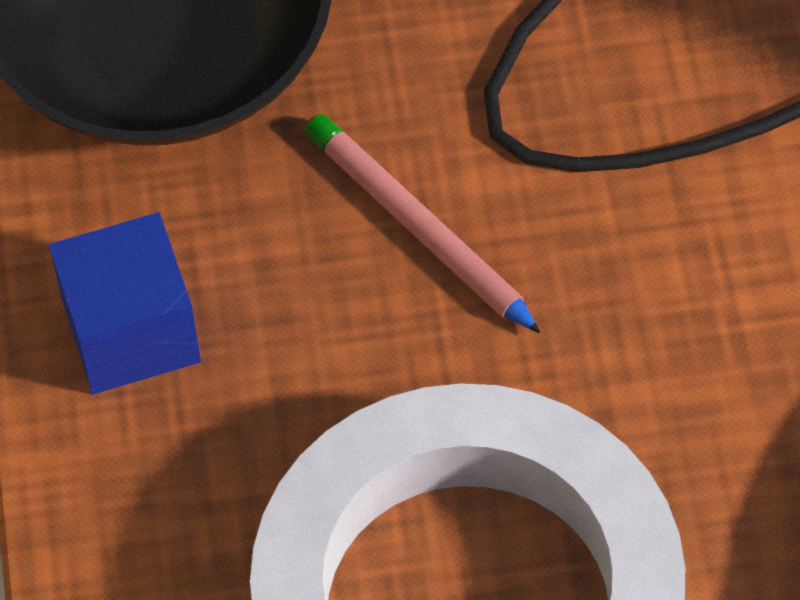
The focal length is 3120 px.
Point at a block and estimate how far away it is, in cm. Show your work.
Position in the image: (126, 302)
Opposite edges: (104, 228), (149, 377)
Size in pixels = sqrt((149 - 104)**2 + (377 - 228)**2) = 156 px
Real size ~ 4.5 cm
Depth = focal length * real size / size in pixels = 3120 * 4.5 / 156 = 90.0 cm
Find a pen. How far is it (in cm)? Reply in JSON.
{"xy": [419, 221], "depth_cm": 89.1}
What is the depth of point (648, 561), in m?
0.818
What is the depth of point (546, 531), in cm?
84.9
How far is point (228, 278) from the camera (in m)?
0.892
